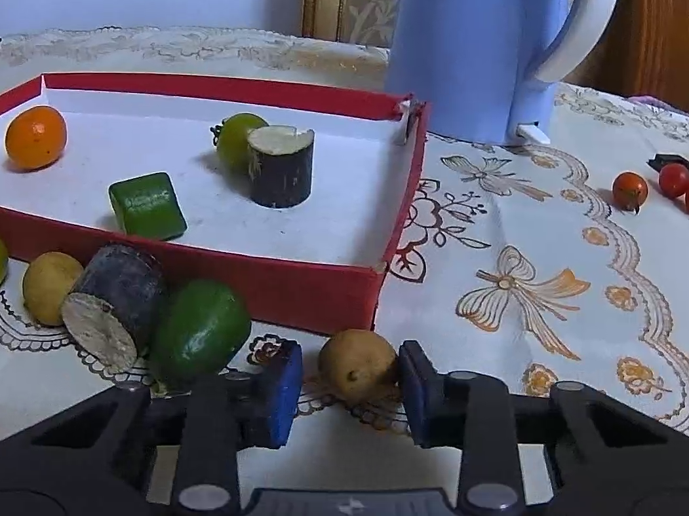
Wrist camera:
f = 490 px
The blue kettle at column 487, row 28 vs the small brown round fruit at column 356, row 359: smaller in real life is the small brown round fruit.
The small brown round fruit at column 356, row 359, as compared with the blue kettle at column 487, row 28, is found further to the left in the image.
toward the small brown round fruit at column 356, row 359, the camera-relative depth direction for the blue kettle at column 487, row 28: closer
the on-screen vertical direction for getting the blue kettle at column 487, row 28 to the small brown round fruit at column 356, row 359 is down
